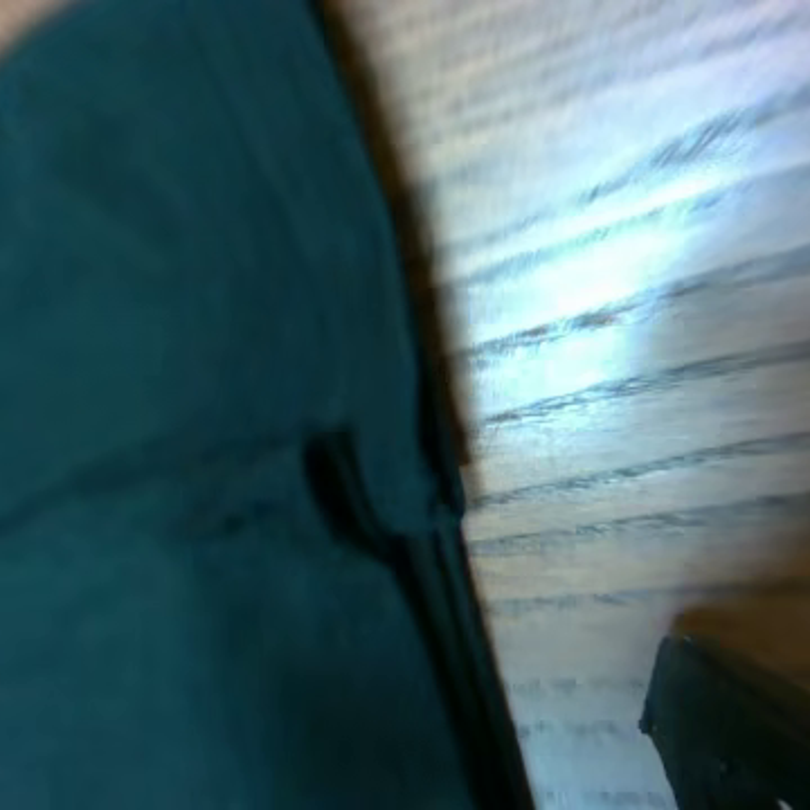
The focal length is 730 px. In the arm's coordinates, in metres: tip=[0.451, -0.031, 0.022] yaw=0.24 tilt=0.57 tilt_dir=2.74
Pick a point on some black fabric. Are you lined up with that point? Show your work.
Black fabric: at (37, 419)
Spot straight below the gripper: (405, 590)
Offset right in the picture ≈ -0.090 m
Offset up in the picture ≈ 0.024 m
Picture right, in the arm's axes = (cos(yaw), sin(yaw)) = (cos(0.24), sin(0.24)) = (0.971, 0.238)
Picture up, in the arm's axes = (-sin(yaw), cos(yaw)) = (-0.238, 0.971)
Move = offset right · picture right + offset up · picture up = -0.090 · (0.971, 0.238) + 0.024 · (-0.238, 0.971) = (-0.093, 0.002) m
Target = tip + move = (0.451, -0.031) + (-0.093, 0.002) = (0.358, -0.029) m
Length of the move = √((-0.093)² + 0.002²) = 0.093 m
Lined up (within 0.02 m)? 0.093 ≥ 0.02, so no
